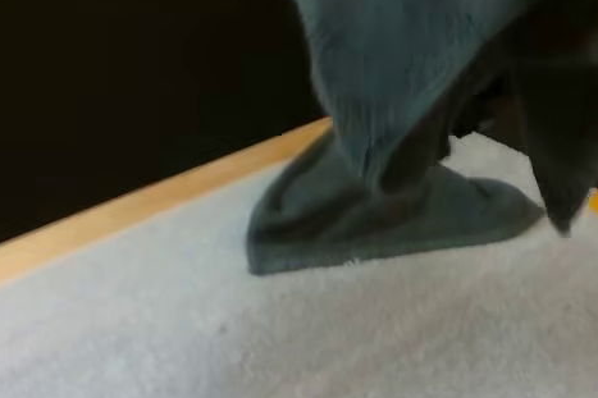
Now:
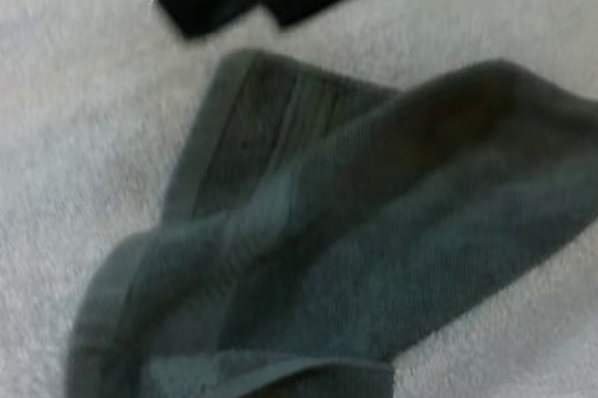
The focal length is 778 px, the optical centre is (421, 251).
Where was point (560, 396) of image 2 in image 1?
out of view
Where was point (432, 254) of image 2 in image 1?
out of view
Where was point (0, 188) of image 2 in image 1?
out of view
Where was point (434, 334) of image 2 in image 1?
out of view
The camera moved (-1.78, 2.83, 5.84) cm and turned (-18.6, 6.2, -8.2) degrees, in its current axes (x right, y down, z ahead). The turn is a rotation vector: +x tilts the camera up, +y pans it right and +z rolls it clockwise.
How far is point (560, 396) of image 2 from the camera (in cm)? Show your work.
Match in image 1: out of view, so can't triangulate
Depth ≈ 37.7 cm
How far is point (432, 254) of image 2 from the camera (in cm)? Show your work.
Match in image 1: out of view, so can't triangulate
Depth ≈ 40.4 cm
